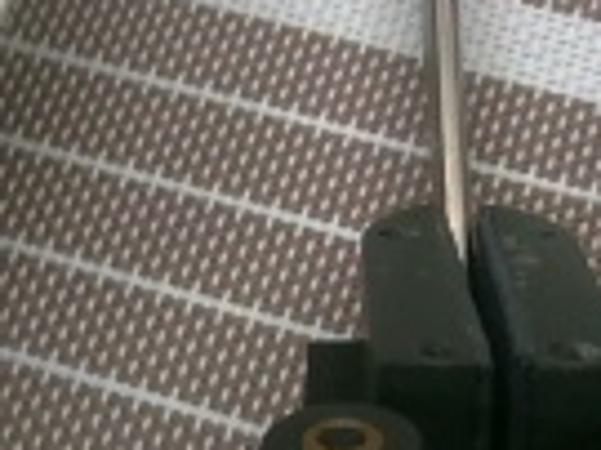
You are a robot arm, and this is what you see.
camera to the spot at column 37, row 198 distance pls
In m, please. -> 0.124 m
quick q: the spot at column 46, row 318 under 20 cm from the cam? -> yes
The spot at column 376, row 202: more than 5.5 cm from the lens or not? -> yes
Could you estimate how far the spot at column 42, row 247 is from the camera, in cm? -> 12.1 cm
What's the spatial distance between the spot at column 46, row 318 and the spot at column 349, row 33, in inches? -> 2.0 in
